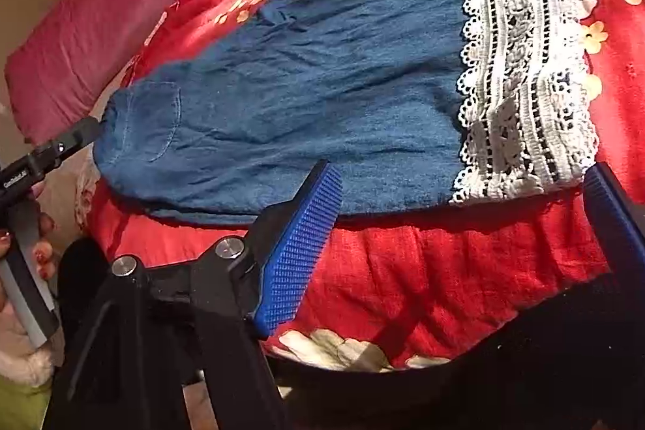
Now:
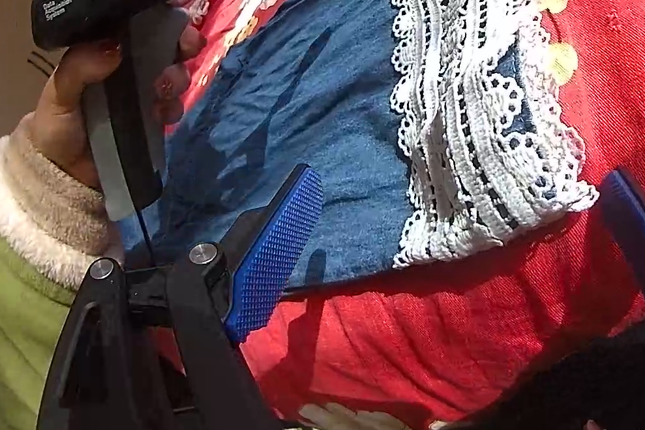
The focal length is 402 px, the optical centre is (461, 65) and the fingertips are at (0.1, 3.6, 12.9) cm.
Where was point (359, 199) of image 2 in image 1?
[415, 152]
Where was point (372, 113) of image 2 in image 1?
[438, 89]
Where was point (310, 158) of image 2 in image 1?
[369, 113]
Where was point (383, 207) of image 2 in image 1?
[437, 160]
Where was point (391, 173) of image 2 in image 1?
[447, 137]
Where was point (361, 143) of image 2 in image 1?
[422, 110]
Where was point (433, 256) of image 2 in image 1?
[488, 195]
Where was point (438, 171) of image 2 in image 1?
[497, 139]
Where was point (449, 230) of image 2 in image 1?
[505, 178]
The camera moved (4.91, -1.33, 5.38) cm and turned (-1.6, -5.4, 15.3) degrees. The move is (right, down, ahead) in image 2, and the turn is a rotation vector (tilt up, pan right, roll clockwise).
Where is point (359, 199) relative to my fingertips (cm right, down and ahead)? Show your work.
Same point in image 1: (415, 152)
Lens distortion: small
Without the rotation = (415, 152) rotated by (1.6, 5.4, -15.3) degrees = (476, 144)
Shift in x = 476 - 359 = 117 px
Pixels from centre = 476 - 461 = 15 px
Depth = (focal length · move right - pixels from centre · move ahead) / shift = (402 · 4.91 - 15 · 5.38) / 117 = (1973.82 - 80.7) / 117 = 1893.12 / 117 = 16.2 cm
Right of the camera ≈ -4.4 cm
Down from the camera ≈ 5.8 cm
Offset = (right, down, depth) - fingertips = (-4.4, 5.8, 16.2) - (0.1, 3.6, 12.9) = (-4.5, 2.2, 3.3) cm
Is that point where the fingertips would close? no
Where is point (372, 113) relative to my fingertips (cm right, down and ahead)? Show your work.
Same point in image 1: (438, 89)
Lens distortion: small
Without the rotation = (438, 89) rotated by (1.6, 5.4, -15.3) degrees = (481, 78)
Shift in x = 481 - 372 = 109 px
Pixels from centre = 481 - 461 = 20 px
Depth = (focal length · move right - pixels from centre · move ahead) / shift = (402 · 4.91 - 20 · 5.38) / 109 = (1973.82 - 107.6) / 109 = 1866.22 / 109 = 17.1 cm
Right of the camera = (x - centre x) · depth / focal length = (372 - 461) · 17.1 / 402 = -3.8 cm
Down from the camera = (y - centre y) · depth / focal length = (113 - 65) · 17.1 / 402 = 2.0 cm
Offset = (right, down, depth) - fingertips = (-3.8, 2.0, 17.1) - (0.1, 3.6, 12.9) = (-3.9, -1.6, 4.2) cm
Is that point where the fingertips would close? no
